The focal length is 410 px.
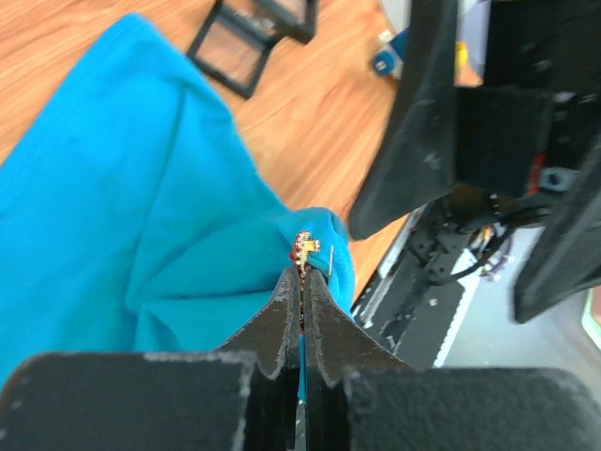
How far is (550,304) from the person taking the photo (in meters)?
0.121

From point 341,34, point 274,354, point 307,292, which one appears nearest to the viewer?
point 274,354

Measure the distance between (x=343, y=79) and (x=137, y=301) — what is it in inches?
13.18

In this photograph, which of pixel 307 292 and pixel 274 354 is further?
pixel 307 292

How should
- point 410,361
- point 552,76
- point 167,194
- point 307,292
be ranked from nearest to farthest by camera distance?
1. point 307,292
2. point 552,76
3. point 167,194
4. point 410,361

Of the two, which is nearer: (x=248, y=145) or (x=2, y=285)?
(x=2, y=285)

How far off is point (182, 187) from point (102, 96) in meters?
0.095

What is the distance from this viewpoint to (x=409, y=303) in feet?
1.463

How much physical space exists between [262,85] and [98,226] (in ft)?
0.703

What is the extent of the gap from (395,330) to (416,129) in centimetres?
30.1

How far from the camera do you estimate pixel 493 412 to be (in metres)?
0.032

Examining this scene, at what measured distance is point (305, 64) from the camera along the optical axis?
0.455 meters

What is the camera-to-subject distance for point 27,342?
268 millimetres

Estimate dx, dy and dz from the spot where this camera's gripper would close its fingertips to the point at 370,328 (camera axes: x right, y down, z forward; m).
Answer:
(0.071, 0.087, 0.267)

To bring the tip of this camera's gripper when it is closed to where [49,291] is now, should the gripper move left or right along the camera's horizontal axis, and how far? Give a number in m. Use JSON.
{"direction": "left", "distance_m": 0.175}

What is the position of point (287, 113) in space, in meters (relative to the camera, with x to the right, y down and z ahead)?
(-0.013, -0.117, 0.425)

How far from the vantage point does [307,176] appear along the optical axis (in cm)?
42.0

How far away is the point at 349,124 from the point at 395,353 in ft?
0.844

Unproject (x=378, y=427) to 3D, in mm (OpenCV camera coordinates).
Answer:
(6, 16, 31)

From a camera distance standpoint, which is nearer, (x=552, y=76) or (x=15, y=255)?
(x=552, y=76)

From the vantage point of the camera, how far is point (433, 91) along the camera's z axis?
173 millimetres

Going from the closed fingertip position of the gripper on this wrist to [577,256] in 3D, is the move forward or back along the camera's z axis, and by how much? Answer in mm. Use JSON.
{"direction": "back", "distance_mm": 29}

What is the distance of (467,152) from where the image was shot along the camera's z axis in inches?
7.81

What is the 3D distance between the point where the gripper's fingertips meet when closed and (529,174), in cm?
11.3

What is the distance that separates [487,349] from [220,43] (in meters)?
0.465

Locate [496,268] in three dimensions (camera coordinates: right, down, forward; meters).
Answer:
(0.259, 0.057, 0.531)

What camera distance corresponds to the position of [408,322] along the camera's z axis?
438mm
